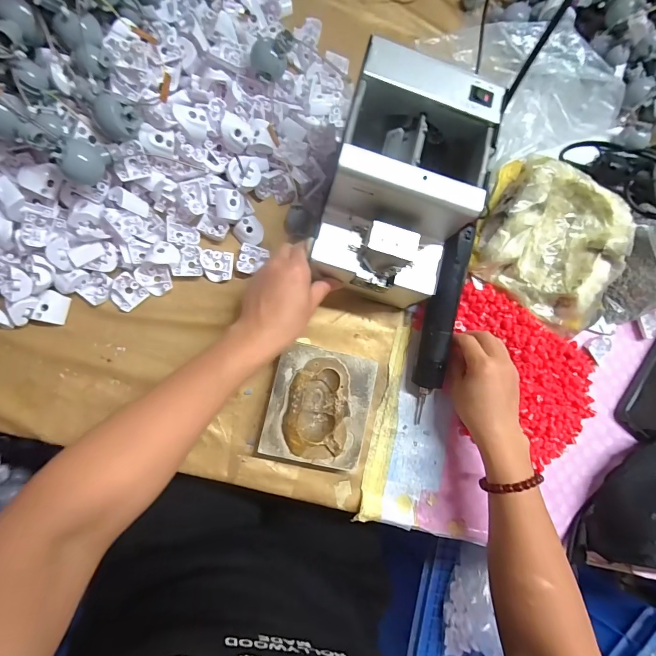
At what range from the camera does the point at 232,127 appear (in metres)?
0.368

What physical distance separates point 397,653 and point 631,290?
2.774 ft

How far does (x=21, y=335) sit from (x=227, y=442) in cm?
23.3

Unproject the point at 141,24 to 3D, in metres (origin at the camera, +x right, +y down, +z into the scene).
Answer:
(-0.179, -0.291, 0.342)

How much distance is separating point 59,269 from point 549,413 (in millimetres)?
545

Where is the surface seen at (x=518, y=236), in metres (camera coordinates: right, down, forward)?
(0.216, -0.104, 0.404)

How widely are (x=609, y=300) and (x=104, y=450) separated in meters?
0.581

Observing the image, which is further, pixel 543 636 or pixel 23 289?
pixel 23 289

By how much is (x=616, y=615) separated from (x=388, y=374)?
72.0cm

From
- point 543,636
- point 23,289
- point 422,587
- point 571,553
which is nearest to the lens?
point 543,636

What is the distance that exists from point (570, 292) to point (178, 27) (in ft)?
1.705

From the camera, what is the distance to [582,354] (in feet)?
1.494

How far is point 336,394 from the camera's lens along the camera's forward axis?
0.366m

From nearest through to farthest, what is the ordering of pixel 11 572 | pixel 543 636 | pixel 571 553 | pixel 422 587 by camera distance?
pixel 11 572 → pixel 543 636 → pixel 571 553 → pixel 422 587

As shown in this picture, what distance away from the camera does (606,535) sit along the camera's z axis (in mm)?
392

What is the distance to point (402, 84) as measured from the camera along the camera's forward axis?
300 mm

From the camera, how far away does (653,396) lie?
47.3cm

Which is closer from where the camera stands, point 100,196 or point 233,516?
point 100,196

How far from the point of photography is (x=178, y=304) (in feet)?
1.265

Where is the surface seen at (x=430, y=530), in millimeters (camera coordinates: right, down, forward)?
(111, 220, 387)

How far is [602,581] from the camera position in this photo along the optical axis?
2.325 ft

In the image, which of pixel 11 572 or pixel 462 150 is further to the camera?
pixel 462 150

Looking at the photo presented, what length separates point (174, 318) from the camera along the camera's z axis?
384 millimetres
